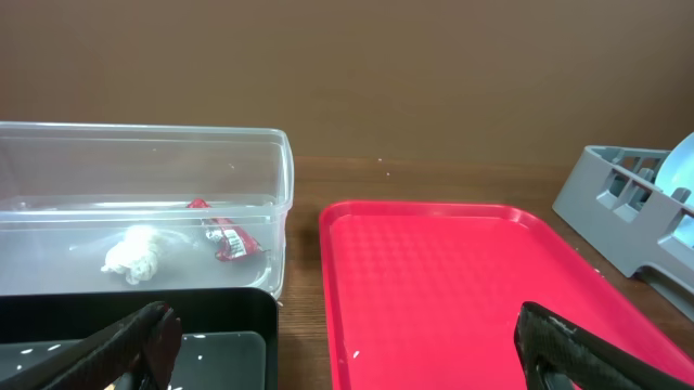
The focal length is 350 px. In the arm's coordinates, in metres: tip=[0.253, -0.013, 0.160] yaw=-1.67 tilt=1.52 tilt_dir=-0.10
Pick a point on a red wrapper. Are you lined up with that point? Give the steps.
Red wrapper: at (240, 245)
Where the gripper would land, going straight down: below the picture
Offset right in the picture ≈ -0.084 m
Offset up in the picture ≈ 0.184 m
Picture right, in the arm's axes = (cos(yaw), sin(yaw)) = (cos(-1.67), sin(-1.67)) = (-0.099, -0.995)
Picture up, in the arm's axes = (-sin(yaw), cos(yaw)) = (0.995, -0.099)
Move = offset right × picture right + offset up × picture up = -0.084 × (-0.099, -0.995) + 0.184 × (0.995, -0.099) = (0.191, 0.065) m
Target = tip + move = (0.253, -0.013) + (0.191, 0.065) = (0.444, 0.052) m
Length of the move = √(0.191² + 0.065²) = 0.202 m
Lined up (within 0.02 m)? 0.202 ≥ 0.02, so no
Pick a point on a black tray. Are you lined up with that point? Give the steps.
Black tray: at (228, 359)
Where the gripper would land, going straight down: below the picture
Offset right in the picture ≈ -0.074 m
Offset up in the picture ≈ 0.105 m
Picture right, in the arm's axes = (cos(yaw), sin(yaw)) = (cos(-1.67), sin(-1.67)) = (-0.099, -0.995)
Picture up, in the arm's axes = (-sin(yaw), cos(yaw)) = (0.995, -0.099)
Move = offset right × picture right + offset up × picture up = -0.074 × (-0.099, -0.995) + 0.105 × (0.995, -0.099) = (0.112, 0.063) m
Target = tip + move = (0.253, -0.013) + (0.112, 0.063) = (0.365, 0.050) m
Length of the move = √(0.112² + 0.063²) = 0.129 m
Lined up (within 0.02 m)? 0.129 ≥ 0.02, so no
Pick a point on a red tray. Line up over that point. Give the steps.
Red tray: at (437, 265)
Where the gripper would land, going straight down: below the picture
Offset right in the picture ≈ 0.115 m
Offset up in the picture ≈ 0.231 m
Picture right, in the arm's axes = (cos(yaw), sin(yaw)) = (cos(-1.67), sin(-1.67)) = (-0.099, -0.995)
Picture up, in the arm's axes = (-sin(yaw), cos(yaw)) = (0.995, -0.099)
Move = offset right × picture right + offset up × picture up = 0.115 × (-0.099, -0.995) + 0.231 × (0.995, -0.099) = (0.218, -0.137) m
Target = tip + move = (0.253, -0.013) + (0.218, -0.137) = (0.471, -0.150) m
Length of the move = √(0.218² + (-0.137)²) = 0.257 m
Already lined up (within 0.02 m)? 0.257 ≥ 0.02, so no
